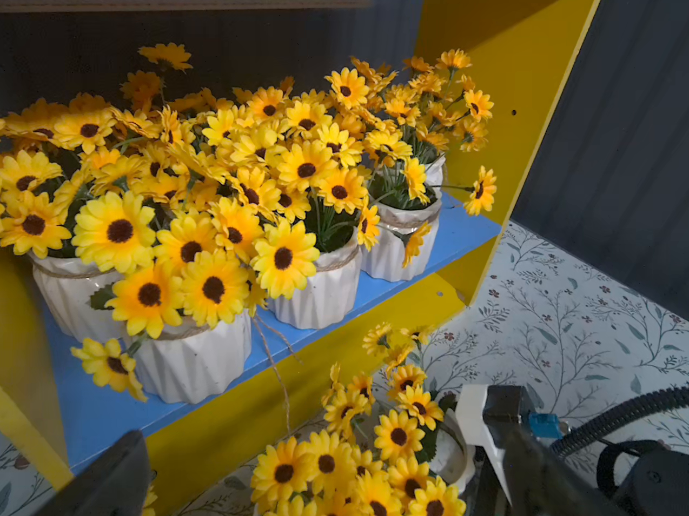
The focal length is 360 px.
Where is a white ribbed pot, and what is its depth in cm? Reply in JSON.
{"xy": [319, 305], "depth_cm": 30.5}
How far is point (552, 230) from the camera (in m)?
0.756
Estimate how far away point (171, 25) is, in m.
0.448
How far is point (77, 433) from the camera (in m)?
0.248
